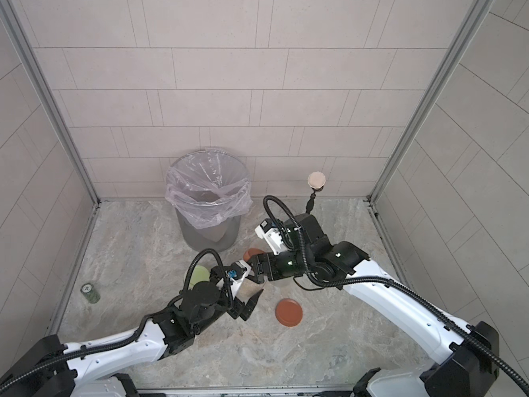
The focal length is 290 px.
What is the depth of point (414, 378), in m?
0.53
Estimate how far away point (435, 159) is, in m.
0.93
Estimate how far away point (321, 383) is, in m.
0.79
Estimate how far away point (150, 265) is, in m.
1.02
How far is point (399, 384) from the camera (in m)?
0.55
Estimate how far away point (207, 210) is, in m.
0.84
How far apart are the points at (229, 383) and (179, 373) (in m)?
0.14
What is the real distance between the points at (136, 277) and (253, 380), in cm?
48.9
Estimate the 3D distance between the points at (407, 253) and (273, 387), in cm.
67.0
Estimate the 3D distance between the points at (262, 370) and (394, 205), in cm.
80.5
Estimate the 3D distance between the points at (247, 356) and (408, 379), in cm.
41.3
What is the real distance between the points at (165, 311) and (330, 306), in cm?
55.4
